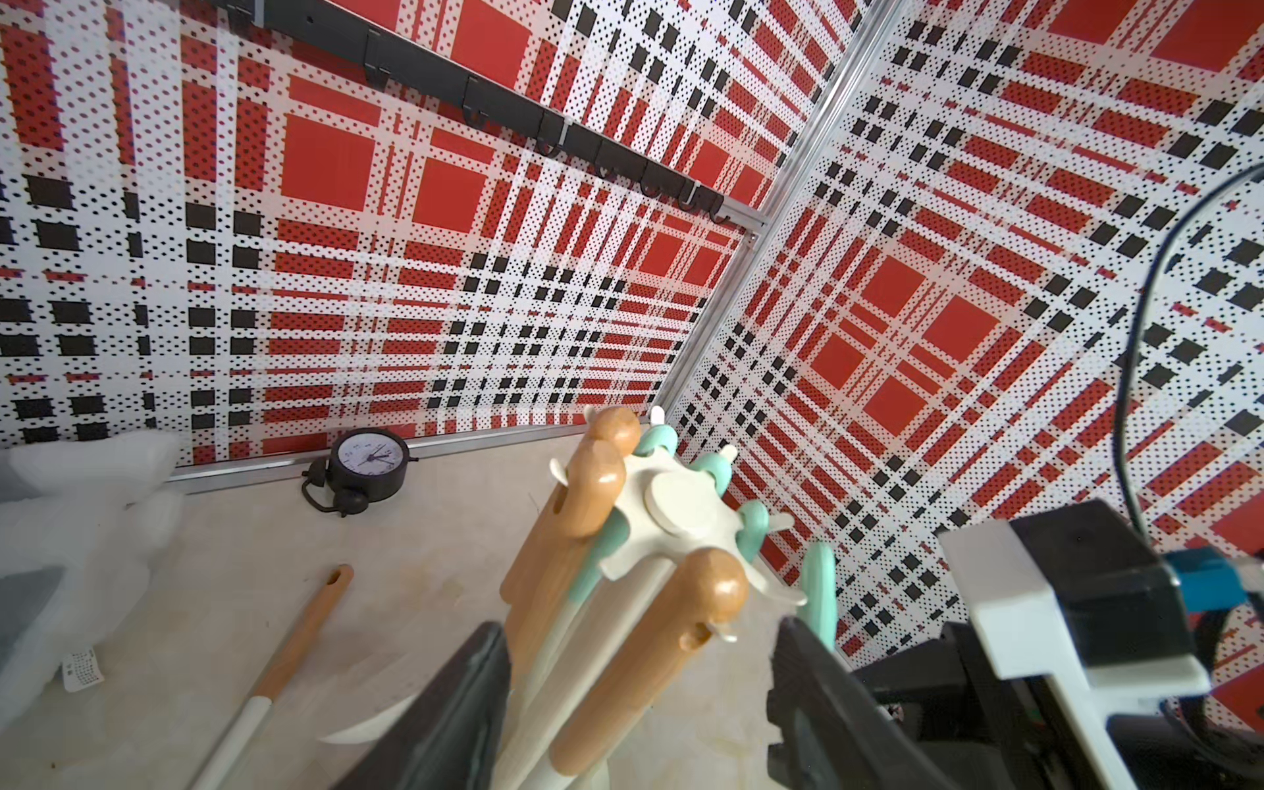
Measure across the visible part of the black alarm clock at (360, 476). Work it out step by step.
Actual size ~ 8.4 cm
Opposite edges: (332, 446), (381, 499)
Apparent size = sqrt((381 - 332)**2 + (499 - 446)**2) = 72 px
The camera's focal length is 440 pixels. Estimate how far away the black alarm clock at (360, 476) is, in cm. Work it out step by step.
Depth = focal length * actual size / apparent size = 440 * 8.4 / 72 = 51.3 cm
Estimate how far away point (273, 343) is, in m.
0.492
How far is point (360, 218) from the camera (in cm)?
46.0
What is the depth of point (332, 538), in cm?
50.0
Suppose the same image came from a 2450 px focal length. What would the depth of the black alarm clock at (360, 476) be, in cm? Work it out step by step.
Depth = focal length * actual size / apparent size = 2450 * 8.4 / 72 = 285.8 cm
